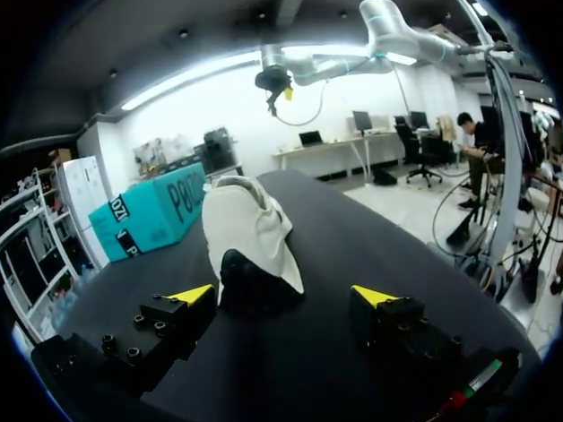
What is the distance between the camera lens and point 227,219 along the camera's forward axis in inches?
5.79

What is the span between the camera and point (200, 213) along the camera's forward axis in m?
0.565

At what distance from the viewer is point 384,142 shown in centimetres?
327.7

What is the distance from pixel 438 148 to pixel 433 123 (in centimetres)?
129.7

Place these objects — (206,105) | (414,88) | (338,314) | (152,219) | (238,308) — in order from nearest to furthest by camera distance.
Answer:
(338,314) < (238,308) < (152,219) < (206,105) < (414,88)

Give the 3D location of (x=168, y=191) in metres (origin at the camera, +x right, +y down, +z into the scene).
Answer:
(-0.270, -0.049, 0.393)

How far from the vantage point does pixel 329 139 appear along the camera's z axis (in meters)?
3.155

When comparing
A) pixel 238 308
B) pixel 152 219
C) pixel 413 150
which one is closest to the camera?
pixel 238 308

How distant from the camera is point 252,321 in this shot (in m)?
0.157

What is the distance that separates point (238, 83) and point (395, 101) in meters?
3.228

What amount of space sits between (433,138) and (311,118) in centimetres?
230.2

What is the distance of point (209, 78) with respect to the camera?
2556 mm

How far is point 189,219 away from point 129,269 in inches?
8.60

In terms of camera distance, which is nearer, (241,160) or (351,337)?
(351,337)

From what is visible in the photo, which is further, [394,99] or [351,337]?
[394,99]

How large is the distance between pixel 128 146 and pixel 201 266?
3998 millimetres

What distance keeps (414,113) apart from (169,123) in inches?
197.92

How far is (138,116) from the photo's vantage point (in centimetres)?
253.9

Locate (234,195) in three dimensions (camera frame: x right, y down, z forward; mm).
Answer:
(-38, -12, 151)

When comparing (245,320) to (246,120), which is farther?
(246,120)

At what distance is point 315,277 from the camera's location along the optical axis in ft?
0.652

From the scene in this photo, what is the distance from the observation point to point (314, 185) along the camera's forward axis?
550 millimetres

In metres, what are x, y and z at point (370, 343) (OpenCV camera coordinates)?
(0.042, 0.062, 0.065)
